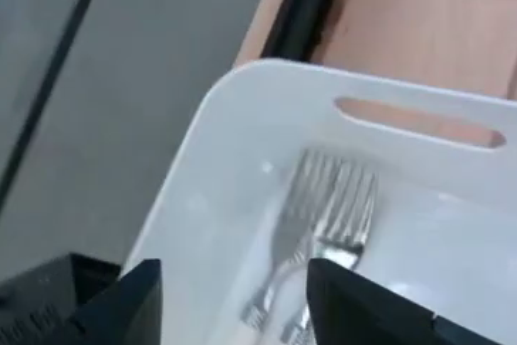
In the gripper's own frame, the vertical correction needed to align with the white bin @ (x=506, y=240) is 2.2 centimeters down.
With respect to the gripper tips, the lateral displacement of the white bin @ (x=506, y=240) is 11.4 centimeters right.
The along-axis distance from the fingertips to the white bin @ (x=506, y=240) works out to 6.9 centimeters.
